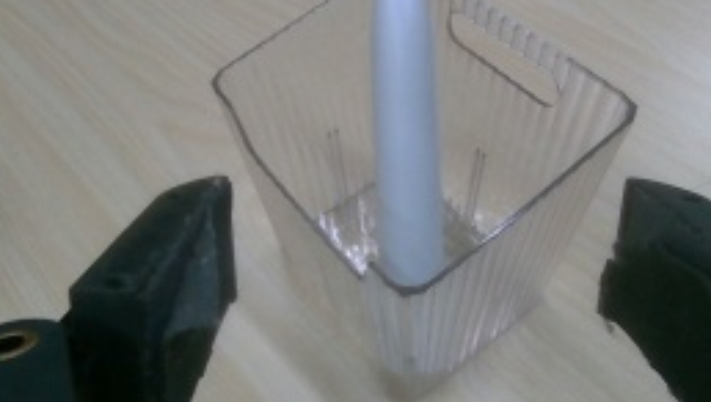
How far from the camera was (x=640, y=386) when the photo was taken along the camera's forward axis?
237 mm

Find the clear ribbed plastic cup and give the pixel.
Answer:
(555, 139)

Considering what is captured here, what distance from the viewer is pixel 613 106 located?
0.177m

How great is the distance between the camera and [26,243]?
0.982 ft

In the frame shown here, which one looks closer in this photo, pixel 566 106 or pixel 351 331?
pixel 566 106

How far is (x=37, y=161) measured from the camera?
330mm

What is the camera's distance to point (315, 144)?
258mm

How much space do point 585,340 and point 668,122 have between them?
0.139 metres

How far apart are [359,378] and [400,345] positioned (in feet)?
0.221

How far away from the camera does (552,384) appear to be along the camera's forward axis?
0.241 metres

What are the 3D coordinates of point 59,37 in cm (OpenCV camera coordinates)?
(-19.6, -10.9, 39.4)

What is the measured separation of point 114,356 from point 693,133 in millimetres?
319

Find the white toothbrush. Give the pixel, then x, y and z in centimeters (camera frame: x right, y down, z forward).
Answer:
[406, 119], at (1.7, -2.6, 19.4)

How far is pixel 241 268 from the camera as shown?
0.925ft

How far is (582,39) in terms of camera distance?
1.168 ft

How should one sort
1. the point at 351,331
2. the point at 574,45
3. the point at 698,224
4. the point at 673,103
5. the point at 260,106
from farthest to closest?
1. the point at 574,45
2. the point at 673,103
3. the point at 351,331
4. the point at 260,106
5. the point at 698,224

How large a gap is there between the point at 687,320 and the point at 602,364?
0.180 m

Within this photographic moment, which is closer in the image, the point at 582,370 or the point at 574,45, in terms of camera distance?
the point at 582,370

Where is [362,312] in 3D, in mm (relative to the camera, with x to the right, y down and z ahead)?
(2, 37, 203)
